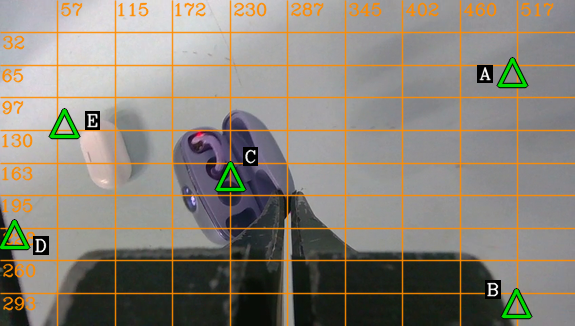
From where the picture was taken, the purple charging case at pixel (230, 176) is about 15.0 cm away.
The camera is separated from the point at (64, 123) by 30.5 cm.
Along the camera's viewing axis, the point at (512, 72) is 21.5 cm out.
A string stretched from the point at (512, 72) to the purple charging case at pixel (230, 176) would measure 22.1 cm.
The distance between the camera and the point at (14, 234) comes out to 31.8 cm.
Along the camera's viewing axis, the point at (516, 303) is 21.2 cm out.
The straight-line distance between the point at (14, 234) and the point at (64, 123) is 13.7 cm.
